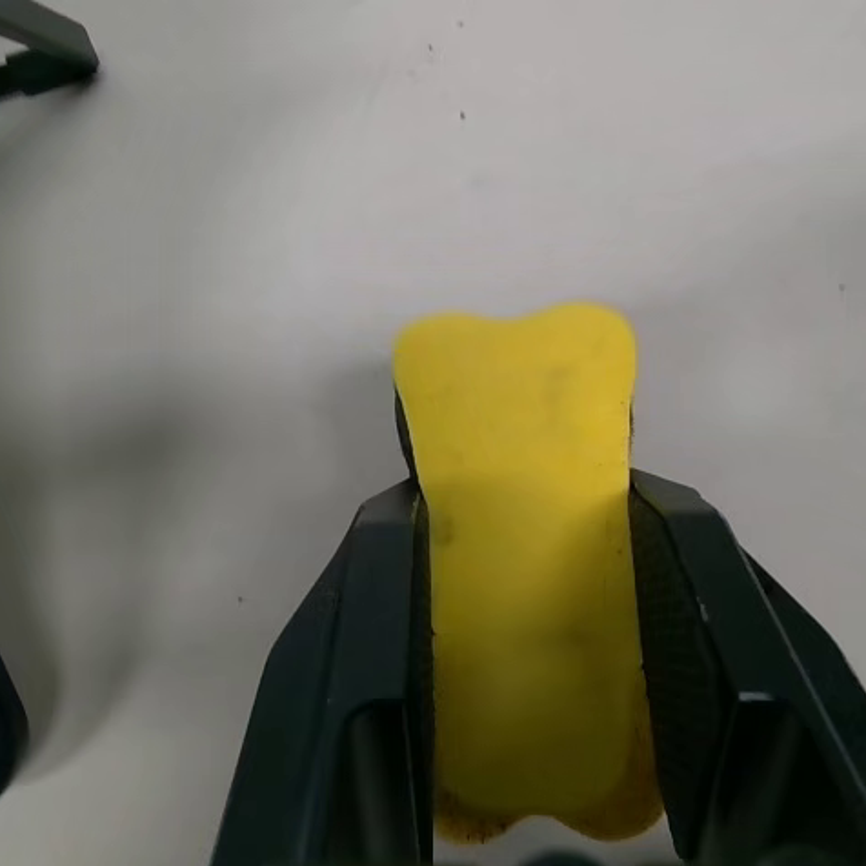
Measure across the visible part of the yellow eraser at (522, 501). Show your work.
Physical size ~ 6.4 cm
Edge pixels: (512, 318), (540, 814)
Apparent size = sqrt((540 - 512)**2 + (814 - 318)**2) = 497 px
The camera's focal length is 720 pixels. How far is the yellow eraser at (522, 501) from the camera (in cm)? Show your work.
Distance from the camera = focal length * physical size / apparent size = 720 * 6.4 / 497 = 9.3 cm
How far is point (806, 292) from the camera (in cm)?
13.5
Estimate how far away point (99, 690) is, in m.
0.122
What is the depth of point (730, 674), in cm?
6.2
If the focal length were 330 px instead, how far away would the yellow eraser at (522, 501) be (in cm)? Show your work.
Distance from the camera = focal length * physical size / apparent size = 330 * 6.4 / 497 = 4.2 cm
